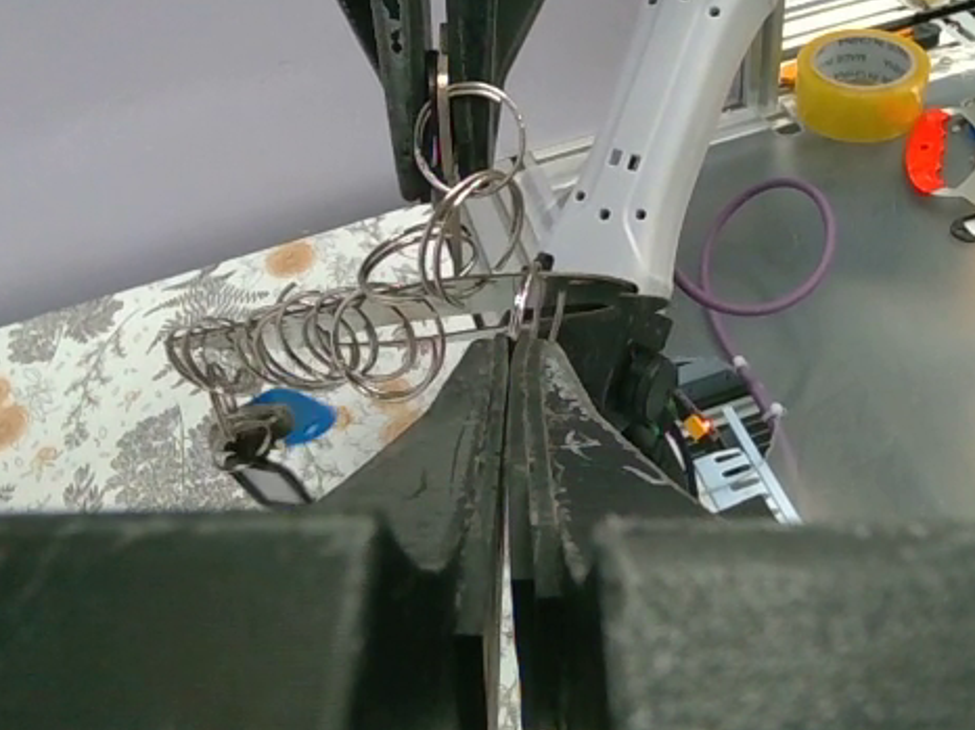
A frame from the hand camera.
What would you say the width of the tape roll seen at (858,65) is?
101 millimetres or so.
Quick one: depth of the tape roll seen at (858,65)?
About 766 millimetres.
